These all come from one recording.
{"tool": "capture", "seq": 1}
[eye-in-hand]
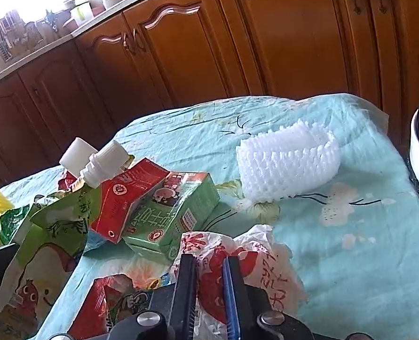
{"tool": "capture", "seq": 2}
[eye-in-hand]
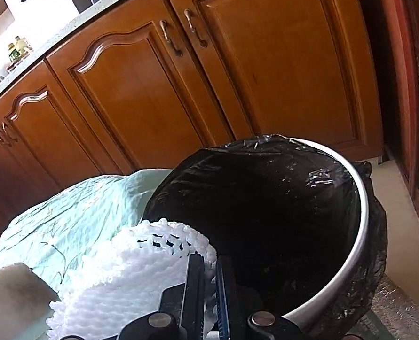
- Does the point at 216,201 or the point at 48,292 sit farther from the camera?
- The point at 216,201.
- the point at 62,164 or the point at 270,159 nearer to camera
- The point at 270,159.
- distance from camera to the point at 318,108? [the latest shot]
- Roughly 75.8 cm.
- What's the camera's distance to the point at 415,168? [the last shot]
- Roughly 62.4 cm.
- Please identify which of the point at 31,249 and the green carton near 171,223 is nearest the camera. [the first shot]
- The point at 31,249.
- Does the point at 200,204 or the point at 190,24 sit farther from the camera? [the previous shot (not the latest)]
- The point at 190,24.
